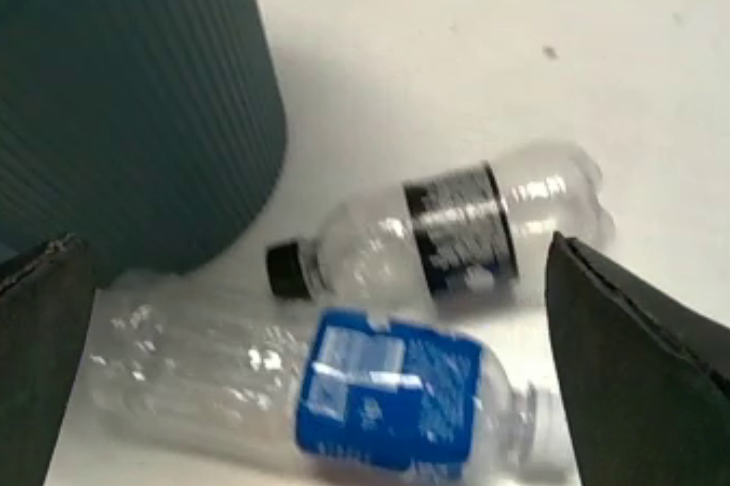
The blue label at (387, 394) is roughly 7 cm across.
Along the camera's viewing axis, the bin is 28 cm out.
